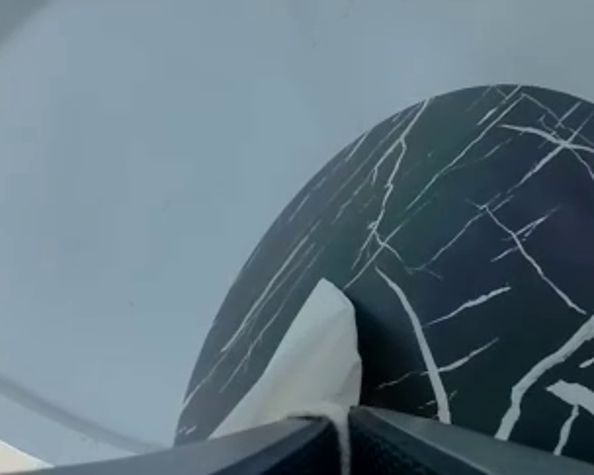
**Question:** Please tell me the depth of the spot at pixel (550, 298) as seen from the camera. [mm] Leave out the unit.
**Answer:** 121

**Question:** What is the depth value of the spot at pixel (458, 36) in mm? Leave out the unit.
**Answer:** 401

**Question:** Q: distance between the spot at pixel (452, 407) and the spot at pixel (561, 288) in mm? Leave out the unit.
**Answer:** 93

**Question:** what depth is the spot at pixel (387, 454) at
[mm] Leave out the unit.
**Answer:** 72

